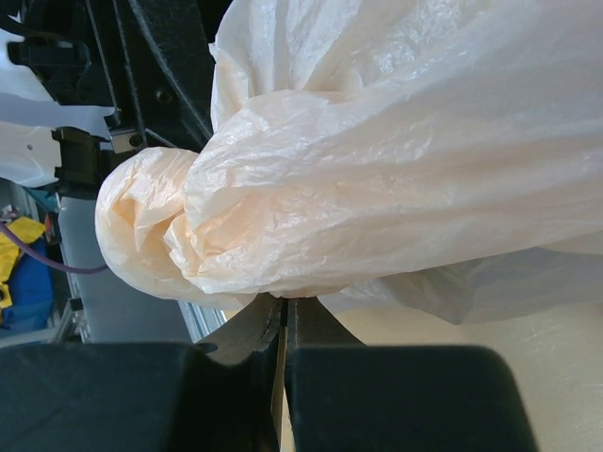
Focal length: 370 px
More than 5 centimetres between the camera and point (575, 120)? True or false?

true

Point (569, 83) closer than point (578, 332)? True or false?

true

distance camera point (89, 309)
In centimetres, please. No need to be exact. Say it as you would aloud.

eighty-three centimetres

Is the gap between the camera and point (246, 184) smaller than 4 centimetres? True or false?

false

Could you check if point (119, 336) is closer to the camera than 100 centimetres? True or false?

true

Point (575, 120) and point (578, 332): distance? In centimetres, please. No need to be exact. Say it as you would aloud.

eighteen centimetres

